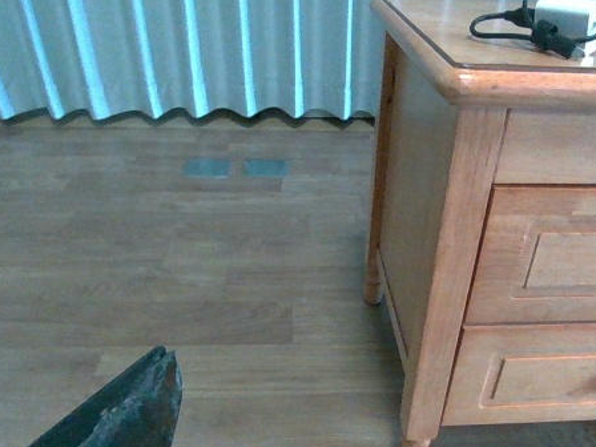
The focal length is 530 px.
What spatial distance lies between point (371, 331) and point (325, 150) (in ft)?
2.873

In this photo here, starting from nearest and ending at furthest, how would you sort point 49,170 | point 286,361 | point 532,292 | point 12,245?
point 532,292, point 286,361, point 12,245, point 49,170

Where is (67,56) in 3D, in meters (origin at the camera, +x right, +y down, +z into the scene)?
(-0.711, -0.514, 1.731)

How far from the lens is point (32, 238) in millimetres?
1204

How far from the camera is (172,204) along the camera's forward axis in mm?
1358

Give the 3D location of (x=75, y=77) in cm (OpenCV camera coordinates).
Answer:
(-70.3, -45.9, 176.6)

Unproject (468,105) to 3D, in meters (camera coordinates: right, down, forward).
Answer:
(0.124, -0.085, 0.381)

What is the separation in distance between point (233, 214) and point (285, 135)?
0.592 metres

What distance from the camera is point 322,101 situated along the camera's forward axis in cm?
184.9

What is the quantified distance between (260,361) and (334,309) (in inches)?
7.19

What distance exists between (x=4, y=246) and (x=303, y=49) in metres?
1.061

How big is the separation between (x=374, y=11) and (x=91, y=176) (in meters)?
1.064

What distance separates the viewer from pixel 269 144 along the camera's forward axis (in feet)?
5.702

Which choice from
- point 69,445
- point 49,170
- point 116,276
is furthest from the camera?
point 49,170

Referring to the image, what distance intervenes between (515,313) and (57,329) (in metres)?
0.765

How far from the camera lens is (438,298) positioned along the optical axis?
1.578ft

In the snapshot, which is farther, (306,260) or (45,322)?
(306,260)

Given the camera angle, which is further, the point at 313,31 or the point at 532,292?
the point at 313,31

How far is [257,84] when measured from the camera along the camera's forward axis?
1.808 metres

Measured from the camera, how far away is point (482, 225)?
44.0 centimetres

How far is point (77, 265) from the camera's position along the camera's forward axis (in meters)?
1.107

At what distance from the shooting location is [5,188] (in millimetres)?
1449

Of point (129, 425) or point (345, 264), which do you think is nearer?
point (129, 425)
